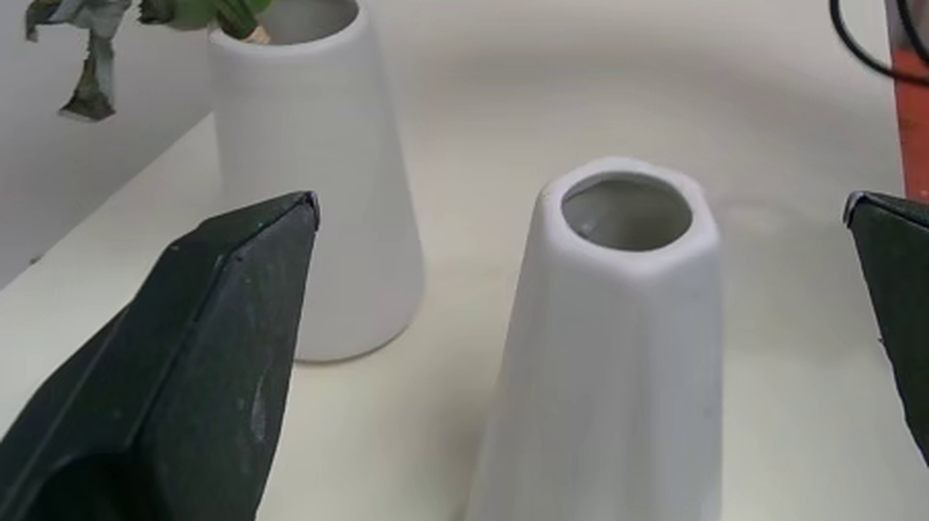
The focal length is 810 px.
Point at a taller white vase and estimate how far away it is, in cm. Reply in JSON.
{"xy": [304, 107], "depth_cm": 26.5}
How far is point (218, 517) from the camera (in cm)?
7.0
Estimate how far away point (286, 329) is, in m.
0.090
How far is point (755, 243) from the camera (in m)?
0.381
